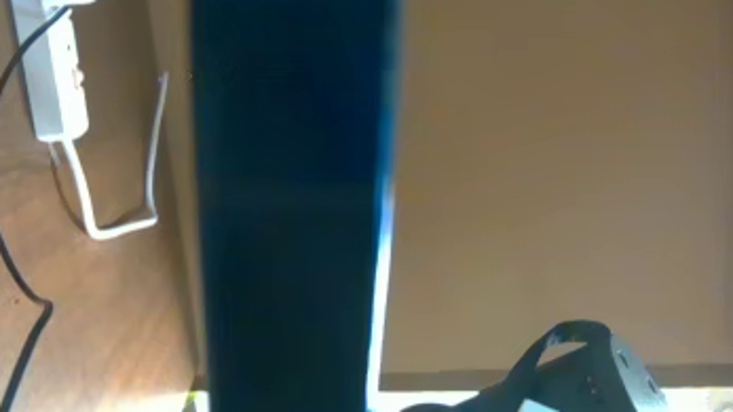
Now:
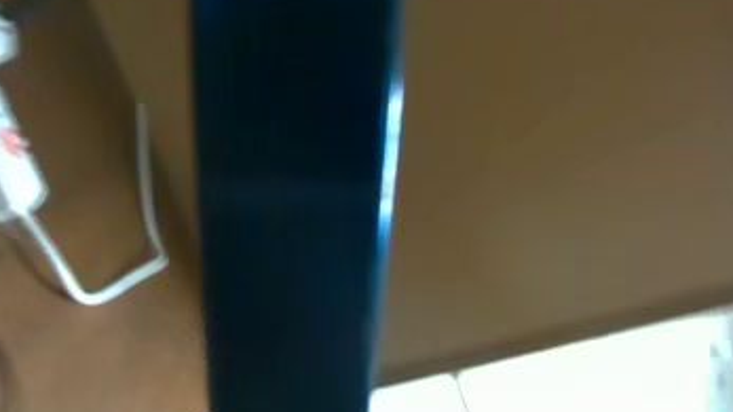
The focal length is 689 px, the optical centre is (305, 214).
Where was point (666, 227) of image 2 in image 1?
[595, 304]
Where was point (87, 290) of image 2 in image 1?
[97, 225]
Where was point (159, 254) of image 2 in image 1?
[151, 212]
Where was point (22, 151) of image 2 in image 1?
[81, 87]
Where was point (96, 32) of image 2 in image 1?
[143, 0]
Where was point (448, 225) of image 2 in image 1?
[411, 255]
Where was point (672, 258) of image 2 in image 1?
hidden
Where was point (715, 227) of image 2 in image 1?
[635, 315]
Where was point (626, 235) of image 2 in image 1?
[559, 303]
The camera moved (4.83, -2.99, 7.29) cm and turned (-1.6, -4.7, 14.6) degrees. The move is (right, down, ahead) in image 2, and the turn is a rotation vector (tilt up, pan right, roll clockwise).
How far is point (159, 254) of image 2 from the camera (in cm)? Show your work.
Match in image 1: (151, 212)
Lens distortion: small
With the camera's turn undone = (151, 212) rotated by (1.6, 4.7, -14.6) degrees = (211, 224)
Shift in x = 211 − 159 = 52 px
Pixels from centre = 211 − 305 = -94 px
Depth = (focal length × move right − pixels from centre × move ahead) ÷ shift = (689 × 4.83 − (-94) × 7.29) ÷ 52 = (3327.87 − (-685.26)) ÷ 52 = 4013.13 ÷ 52 = 77.2 cm
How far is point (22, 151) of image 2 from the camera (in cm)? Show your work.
Match in image 1: (81, 87)
Lens distortion: small
With the camera's turn undone = (81, 87) rotated by (1.6, 4.7, -14.6) degrees = (114, 123)
Shift in x = 114 − 22 = 92 px
Pixels from centre = 114 − 305 = -191 px
Depth = (focal length × move right − pixels from centre × move ahead) ÷ shift = (689 × 4.83 − (-191) × 7.29) ÷ 92 = (3327.87 − (-1392.39)) ÷ 92 = 4720.26 ÷ 92 = 51.3 cm
